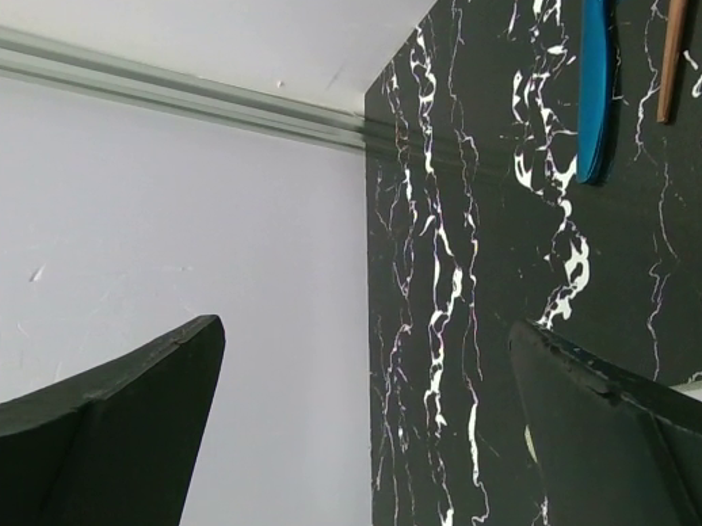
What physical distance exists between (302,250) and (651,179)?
1.195 feet

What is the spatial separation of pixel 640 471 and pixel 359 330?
0.46m

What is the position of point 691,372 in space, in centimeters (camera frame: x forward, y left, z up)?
(20.3, -13.5, -4.3)

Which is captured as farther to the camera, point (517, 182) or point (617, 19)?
point (517, 182)

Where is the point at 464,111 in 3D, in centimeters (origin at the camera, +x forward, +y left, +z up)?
(37.9, -8.2, 10.9)

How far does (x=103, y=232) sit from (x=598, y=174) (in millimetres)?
405

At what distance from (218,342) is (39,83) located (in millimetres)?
453

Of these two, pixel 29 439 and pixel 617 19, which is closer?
pixel 29 439

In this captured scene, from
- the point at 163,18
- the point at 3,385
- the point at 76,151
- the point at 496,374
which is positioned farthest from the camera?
the point at 76,151

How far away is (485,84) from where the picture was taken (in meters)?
0.36

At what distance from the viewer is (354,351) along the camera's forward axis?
52.9cm

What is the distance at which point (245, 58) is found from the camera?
1.655 feet

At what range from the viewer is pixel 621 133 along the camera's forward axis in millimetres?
249

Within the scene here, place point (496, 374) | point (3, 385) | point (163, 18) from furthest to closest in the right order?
point (163, 18), point (3, 385), point (496, 374)

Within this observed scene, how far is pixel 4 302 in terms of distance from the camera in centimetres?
42.9

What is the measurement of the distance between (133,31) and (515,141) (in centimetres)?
35.0

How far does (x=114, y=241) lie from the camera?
47.5cm

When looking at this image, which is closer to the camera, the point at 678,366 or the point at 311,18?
the point at 678,366

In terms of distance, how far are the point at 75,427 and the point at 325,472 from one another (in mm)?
444

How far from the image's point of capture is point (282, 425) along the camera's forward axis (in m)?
0.49

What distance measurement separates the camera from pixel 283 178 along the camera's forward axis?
56.0cm

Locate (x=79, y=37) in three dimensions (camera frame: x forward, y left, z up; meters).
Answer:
(0.473, 0.240, 0.199)

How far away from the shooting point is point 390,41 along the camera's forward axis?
1.595 ft
